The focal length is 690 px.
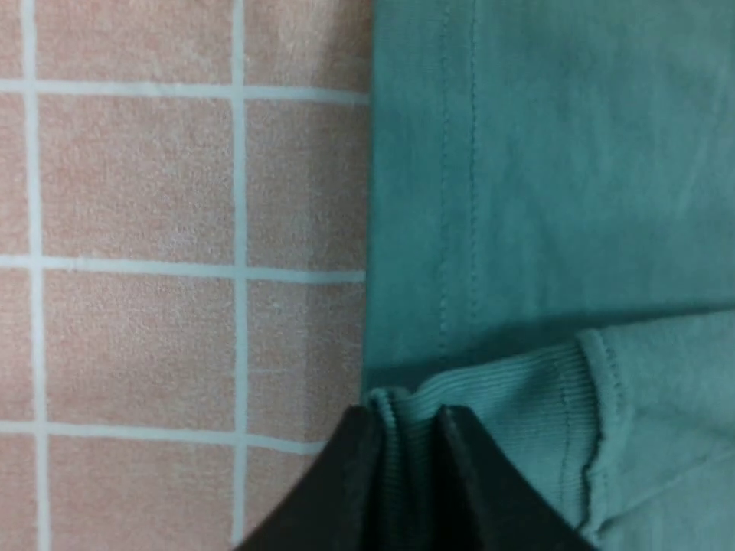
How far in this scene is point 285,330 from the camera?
0.159 m

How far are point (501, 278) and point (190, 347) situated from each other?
0.073m

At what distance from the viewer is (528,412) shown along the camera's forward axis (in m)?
0.151

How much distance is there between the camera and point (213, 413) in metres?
0.162

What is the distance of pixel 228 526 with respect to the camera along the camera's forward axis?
16.4 centimetres

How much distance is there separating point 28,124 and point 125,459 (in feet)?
0.259

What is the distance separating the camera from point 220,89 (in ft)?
0.506

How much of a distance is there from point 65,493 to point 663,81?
16.5cm

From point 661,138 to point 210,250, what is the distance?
0.337 feet

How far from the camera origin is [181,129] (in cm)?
15.6

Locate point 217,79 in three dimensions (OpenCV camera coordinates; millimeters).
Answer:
(-33, -43, 154)

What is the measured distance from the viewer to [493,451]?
0.096m

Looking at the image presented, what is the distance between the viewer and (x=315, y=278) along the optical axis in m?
0.157

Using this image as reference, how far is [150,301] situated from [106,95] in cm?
4.6

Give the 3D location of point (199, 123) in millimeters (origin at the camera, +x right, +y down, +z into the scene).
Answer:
(-37, -34, 155)

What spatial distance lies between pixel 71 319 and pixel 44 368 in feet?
0.044

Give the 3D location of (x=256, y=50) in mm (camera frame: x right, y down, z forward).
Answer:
(-24, -49, 153)

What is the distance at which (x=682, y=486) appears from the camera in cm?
15.7
